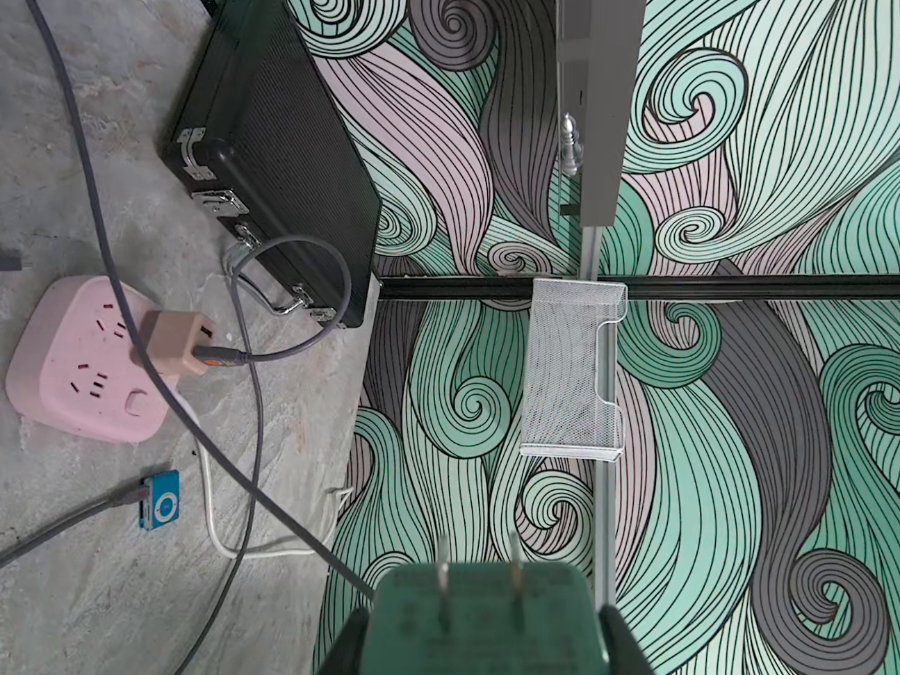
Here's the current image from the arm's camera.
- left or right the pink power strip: left
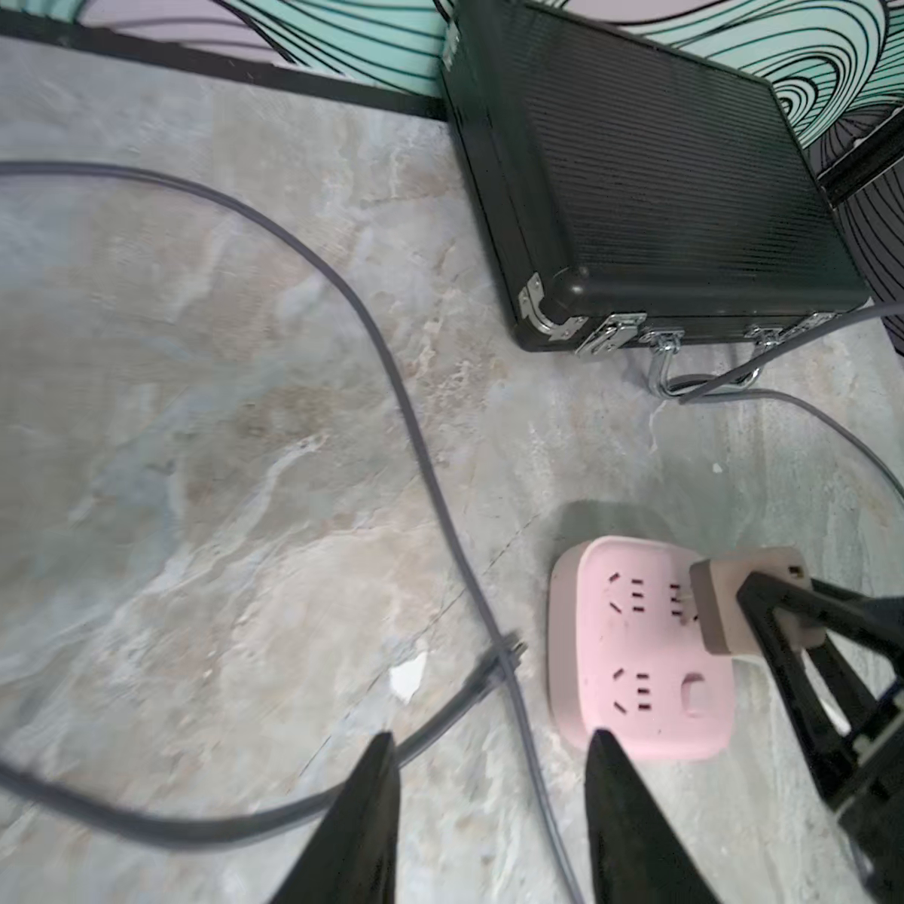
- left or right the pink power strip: right
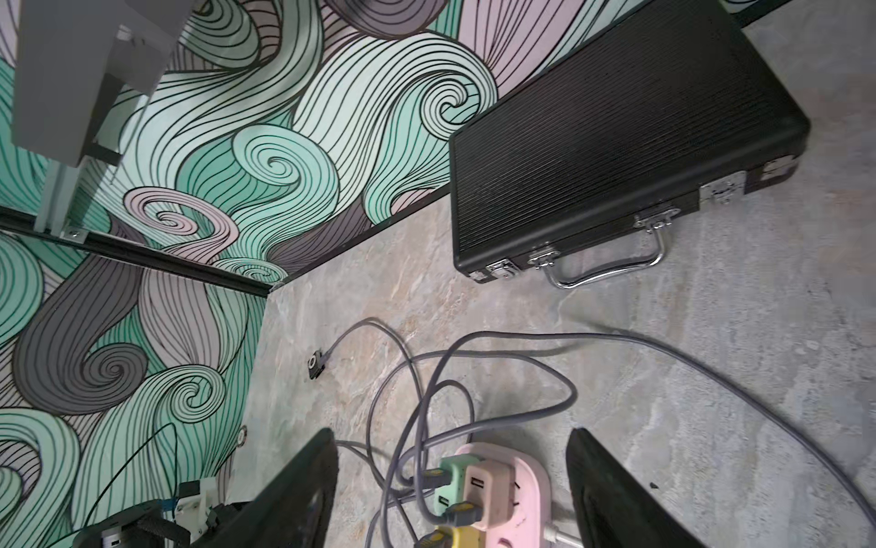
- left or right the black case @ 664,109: right
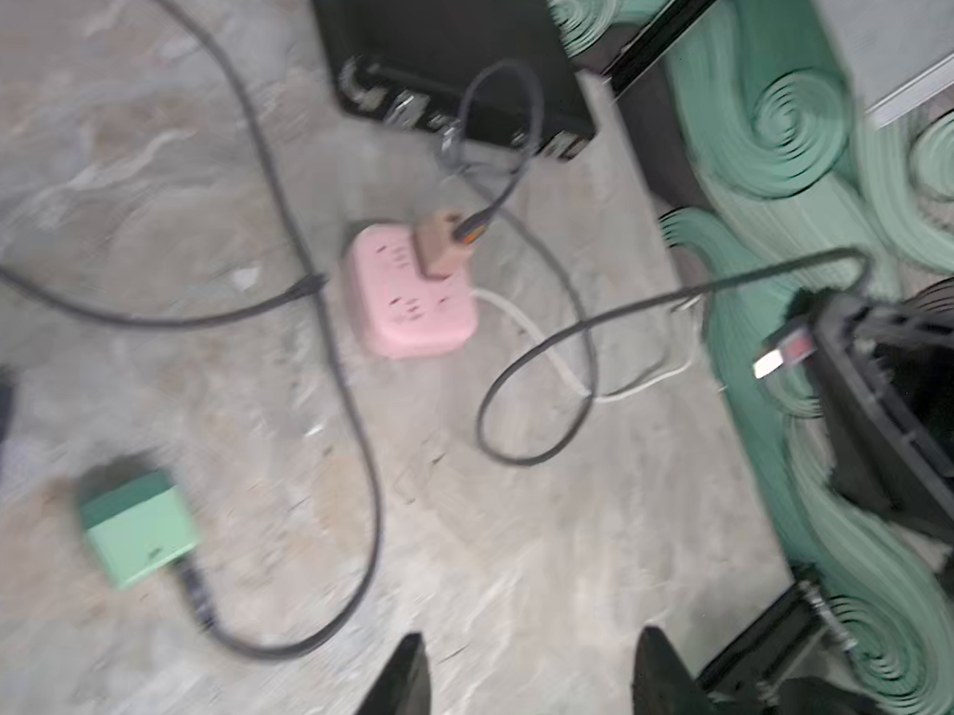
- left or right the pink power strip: left
